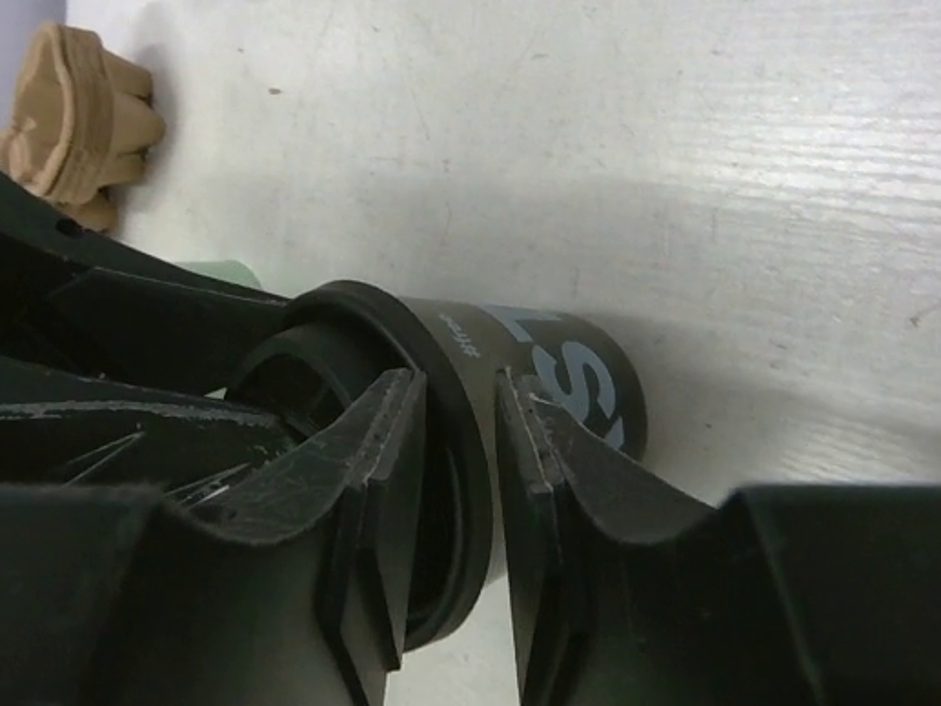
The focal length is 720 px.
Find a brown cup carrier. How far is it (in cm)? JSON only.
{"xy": [84, 128], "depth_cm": 44.6}
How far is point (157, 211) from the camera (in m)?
0.505
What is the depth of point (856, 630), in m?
0.029
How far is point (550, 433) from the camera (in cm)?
10.5
